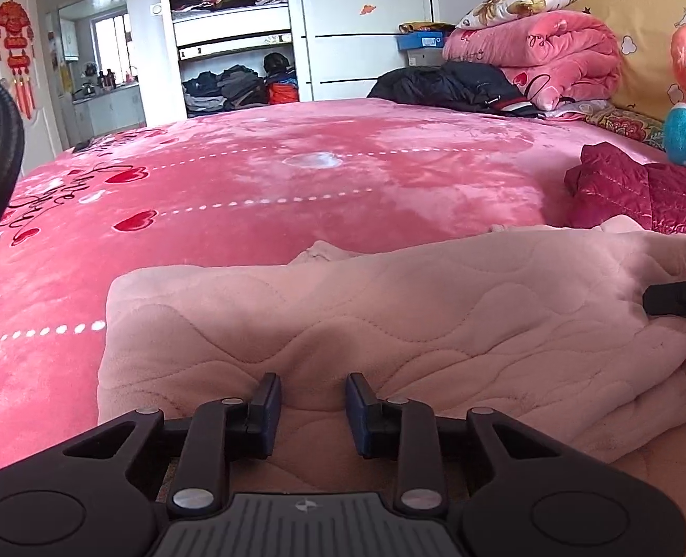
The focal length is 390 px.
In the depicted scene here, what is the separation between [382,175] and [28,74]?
2636mm

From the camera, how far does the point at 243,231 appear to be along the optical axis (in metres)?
0.334

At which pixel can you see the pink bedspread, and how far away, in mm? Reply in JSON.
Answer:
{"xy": [280, 190], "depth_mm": 417}

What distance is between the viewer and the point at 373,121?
76.8cm

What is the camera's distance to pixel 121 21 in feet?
13.704

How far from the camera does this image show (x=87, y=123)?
14.864 ft

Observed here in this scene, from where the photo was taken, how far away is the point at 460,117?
2.795 ft

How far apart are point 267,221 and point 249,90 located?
2.154 m

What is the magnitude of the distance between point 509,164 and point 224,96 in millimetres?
2068

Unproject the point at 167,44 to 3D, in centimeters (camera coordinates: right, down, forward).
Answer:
(-92.7, -130.1, 171.3)

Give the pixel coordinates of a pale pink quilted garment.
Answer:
(384, 321)

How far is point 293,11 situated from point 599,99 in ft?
5.622

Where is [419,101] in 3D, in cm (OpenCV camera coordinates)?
(25.0, -56.1, 114.4)

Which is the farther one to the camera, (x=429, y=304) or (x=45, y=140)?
(x=45, y=140)

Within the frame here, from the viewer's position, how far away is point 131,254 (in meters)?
0.308

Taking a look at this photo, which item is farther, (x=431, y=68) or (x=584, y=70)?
(x=431, y=68)

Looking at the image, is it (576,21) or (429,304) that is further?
(576,21)

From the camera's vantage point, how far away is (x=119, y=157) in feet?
2.363

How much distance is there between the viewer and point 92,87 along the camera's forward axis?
4.518 m
